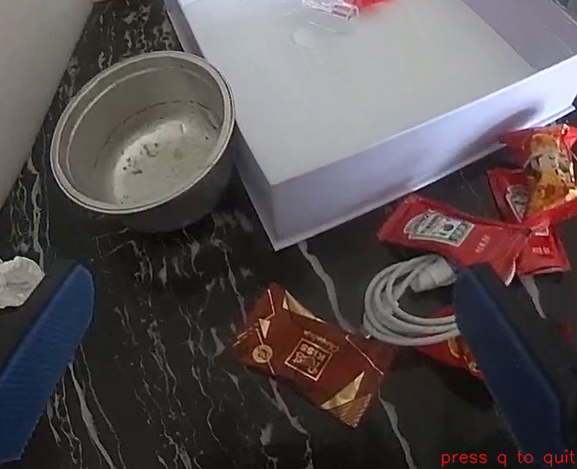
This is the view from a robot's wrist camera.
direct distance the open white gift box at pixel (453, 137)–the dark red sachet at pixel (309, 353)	13.1 centimeters
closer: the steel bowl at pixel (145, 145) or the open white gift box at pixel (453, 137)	The open white gift box
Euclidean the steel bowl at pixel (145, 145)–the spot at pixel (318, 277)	13.3 centimeters
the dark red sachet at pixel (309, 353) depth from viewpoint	22.4 centimeters
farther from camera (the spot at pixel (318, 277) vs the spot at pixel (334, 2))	The spot at pixel (334, 2)
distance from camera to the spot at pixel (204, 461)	21.2 centimeters
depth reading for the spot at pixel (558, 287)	24.1 centimeters
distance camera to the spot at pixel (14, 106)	27.9 centimeters
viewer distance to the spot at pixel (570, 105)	29.3 centimeters
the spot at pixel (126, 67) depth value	25.2 centimeters
